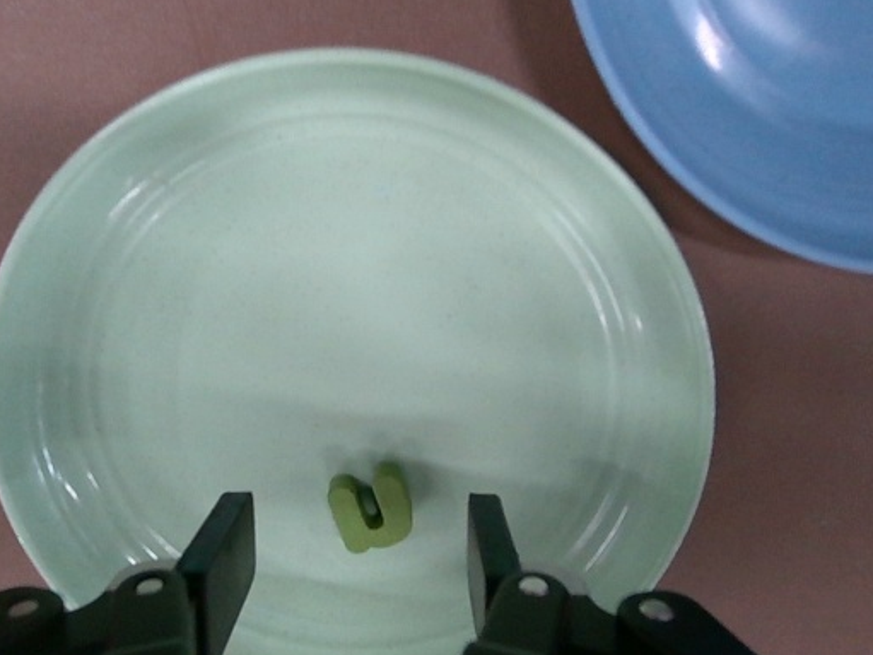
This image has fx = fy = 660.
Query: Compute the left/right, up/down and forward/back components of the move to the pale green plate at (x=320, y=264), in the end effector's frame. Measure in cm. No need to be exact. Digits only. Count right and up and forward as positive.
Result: [-1, 7, 3]
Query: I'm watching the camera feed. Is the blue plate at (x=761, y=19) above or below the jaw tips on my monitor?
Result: above
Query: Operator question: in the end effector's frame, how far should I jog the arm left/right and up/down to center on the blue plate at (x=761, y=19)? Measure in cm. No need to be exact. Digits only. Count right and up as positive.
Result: [10, 13]
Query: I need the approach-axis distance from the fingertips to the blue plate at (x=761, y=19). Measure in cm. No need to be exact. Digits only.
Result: 2
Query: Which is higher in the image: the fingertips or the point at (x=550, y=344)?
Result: the point at (x=550, y=344)
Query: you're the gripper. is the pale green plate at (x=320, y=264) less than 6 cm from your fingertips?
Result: no
